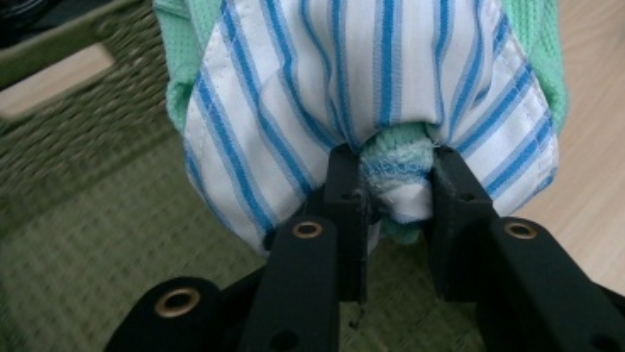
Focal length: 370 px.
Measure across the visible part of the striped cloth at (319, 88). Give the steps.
Real size ≈ 9.8 cm
Edge pixels: (188, 110), (526, 56)
Apparent size = √((526 - 188)² + (110 - 56)²) = 342 px
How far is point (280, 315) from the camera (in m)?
0.051
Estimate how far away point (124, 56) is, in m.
0.286
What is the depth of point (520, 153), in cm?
10.5
